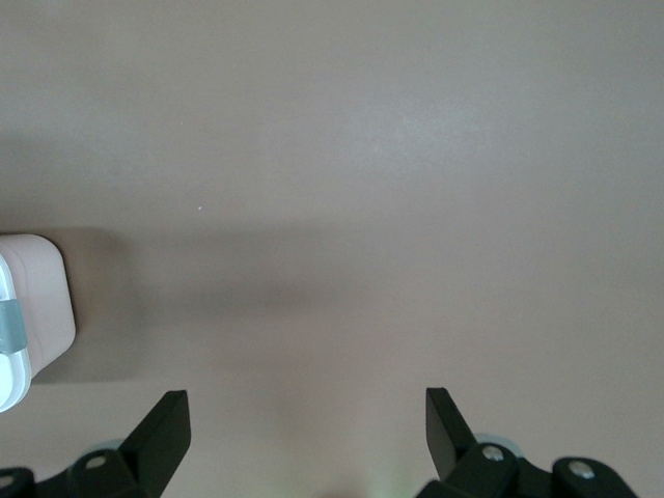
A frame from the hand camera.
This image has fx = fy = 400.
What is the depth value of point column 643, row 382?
approximately 62.0 centimetres
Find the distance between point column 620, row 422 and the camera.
approximately 63.5 centimetres
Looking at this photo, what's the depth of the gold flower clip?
not found
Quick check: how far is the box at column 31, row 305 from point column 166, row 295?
approximately 17.1 centimetres
